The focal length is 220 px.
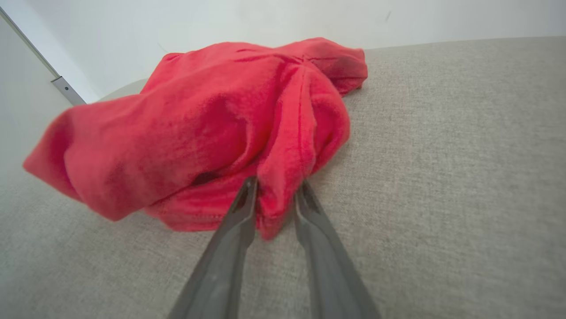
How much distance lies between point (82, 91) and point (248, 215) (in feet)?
3.94

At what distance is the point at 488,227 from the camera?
0.08 m

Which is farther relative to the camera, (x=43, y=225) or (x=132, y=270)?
(x=43, y=225)

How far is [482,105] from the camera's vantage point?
12.6 cm

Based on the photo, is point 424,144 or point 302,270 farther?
point 424,144

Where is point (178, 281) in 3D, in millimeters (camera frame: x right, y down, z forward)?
(-50, 50, 102)

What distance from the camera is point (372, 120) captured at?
5.52 inches

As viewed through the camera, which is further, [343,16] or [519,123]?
[343,16]

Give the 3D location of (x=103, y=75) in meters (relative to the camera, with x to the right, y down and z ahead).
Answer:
(-0.673, -0.374, 0.779)

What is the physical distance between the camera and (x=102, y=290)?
11.0 cm

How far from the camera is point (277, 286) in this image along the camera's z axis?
88mm

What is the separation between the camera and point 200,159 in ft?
0.30

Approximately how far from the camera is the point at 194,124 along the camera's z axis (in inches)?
3.30

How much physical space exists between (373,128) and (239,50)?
0.290 feet

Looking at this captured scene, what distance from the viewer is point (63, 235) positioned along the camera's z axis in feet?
0.49

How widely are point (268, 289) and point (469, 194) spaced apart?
9.4 centimetres

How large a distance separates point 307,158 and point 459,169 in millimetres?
74

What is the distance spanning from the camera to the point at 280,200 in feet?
0.29

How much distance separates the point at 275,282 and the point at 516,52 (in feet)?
0.82

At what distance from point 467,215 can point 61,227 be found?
25.2 cm

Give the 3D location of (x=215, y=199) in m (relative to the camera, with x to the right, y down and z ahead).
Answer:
(-0.035, 0.011, 0.108)

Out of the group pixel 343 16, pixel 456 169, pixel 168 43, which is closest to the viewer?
pixel 456 169

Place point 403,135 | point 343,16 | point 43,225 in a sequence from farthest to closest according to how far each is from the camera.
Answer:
point 343,16 > point 43,225 > point 403,135
